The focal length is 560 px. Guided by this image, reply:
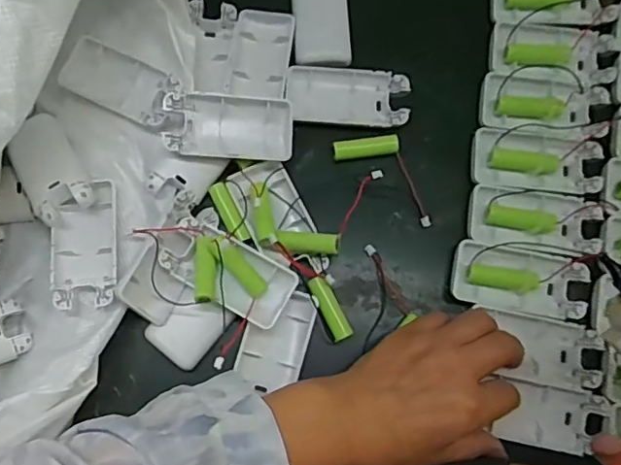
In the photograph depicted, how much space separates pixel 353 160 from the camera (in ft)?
1.475

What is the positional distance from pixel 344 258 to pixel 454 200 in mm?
93

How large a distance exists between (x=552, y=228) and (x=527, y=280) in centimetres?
4.1

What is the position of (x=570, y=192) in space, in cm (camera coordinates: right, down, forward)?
(19.2, -2.8, 44.6)

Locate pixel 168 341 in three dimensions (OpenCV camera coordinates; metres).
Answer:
(-0.102, 0.078, 0.391)

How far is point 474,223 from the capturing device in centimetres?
43.0

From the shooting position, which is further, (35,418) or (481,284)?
(481,284)

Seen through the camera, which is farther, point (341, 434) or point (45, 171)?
point (45, 171)

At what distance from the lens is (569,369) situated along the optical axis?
0.423 metres

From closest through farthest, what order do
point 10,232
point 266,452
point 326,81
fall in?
point 266,452
point 10,232
point 326,81

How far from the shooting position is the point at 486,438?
0.389 metres

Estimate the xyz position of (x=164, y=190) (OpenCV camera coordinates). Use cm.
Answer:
(-11.0, -3.1, 41.7)

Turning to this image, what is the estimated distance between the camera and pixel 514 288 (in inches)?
17.02

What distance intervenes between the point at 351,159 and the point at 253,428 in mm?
220

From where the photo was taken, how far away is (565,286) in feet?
1.410

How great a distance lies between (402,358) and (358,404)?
0.041 meters

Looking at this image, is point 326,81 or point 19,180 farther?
point 326,81

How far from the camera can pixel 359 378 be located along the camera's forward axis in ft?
1.181

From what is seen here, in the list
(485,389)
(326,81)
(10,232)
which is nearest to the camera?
(485,389)

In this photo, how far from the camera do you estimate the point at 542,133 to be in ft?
1.491

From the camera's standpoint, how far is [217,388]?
0.360 meters

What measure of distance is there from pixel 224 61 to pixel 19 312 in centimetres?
24.4

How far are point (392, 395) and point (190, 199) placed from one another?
0.192 metres
